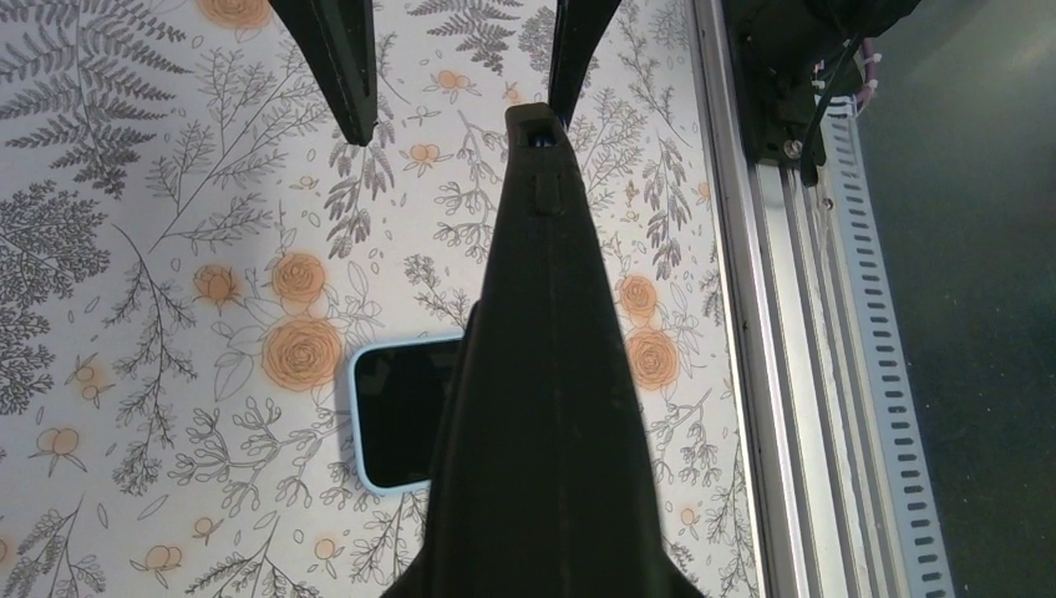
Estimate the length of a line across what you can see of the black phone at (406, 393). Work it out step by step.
Actual size ≈ 7.4 cm
Endpoints: (403, 341), (413, 489)
Apparent size = sqrt((413 - 403)^2 + (489 - 341)^2) = 148 px
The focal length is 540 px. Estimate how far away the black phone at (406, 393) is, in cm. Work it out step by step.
Distance from the camera = focal length * actual size / apparent size = 540 * 7.4 / 148 = 27.0 cm
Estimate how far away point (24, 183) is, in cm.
25.8
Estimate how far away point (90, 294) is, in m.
0.254
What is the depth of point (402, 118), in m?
0.329
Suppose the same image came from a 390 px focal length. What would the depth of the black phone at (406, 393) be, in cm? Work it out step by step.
Distance from the camera = focal length * actual size / apparent size = 390 * 7.4 / 148 = 19.5 cm
